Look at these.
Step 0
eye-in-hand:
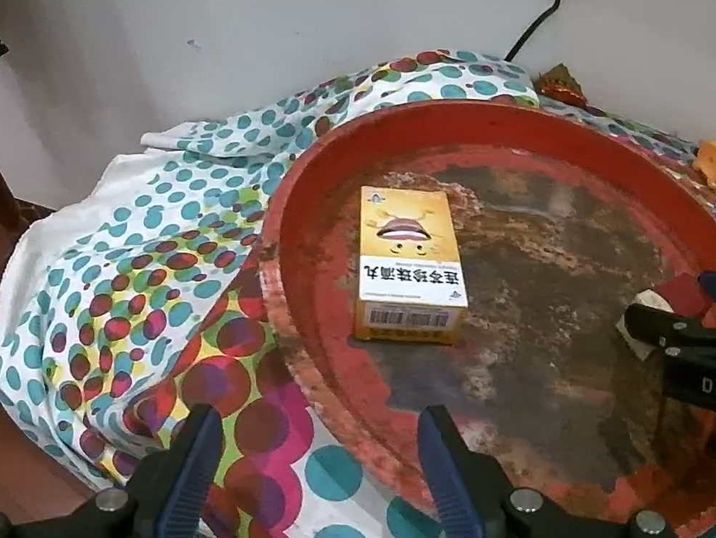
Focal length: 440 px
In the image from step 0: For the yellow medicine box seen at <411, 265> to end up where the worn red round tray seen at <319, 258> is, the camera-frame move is 4cm left, 1cm up and 5cm forward.
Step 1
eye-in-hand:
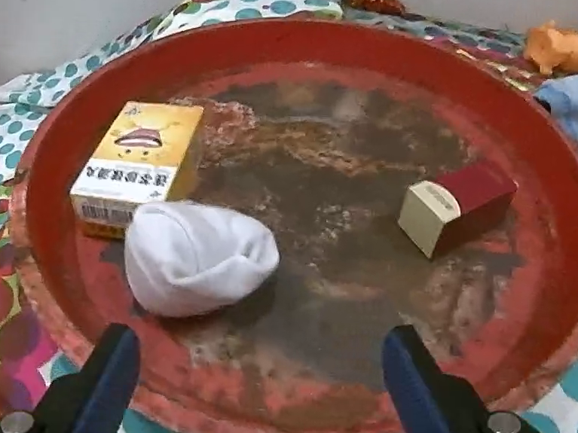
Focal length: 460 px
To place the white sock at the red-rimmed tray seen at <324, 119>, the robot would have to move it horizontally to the right in the image.
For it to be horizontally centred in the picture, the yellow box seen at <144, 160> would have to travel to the right.
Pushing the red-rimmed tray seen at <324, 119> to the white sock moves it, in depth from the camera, closer
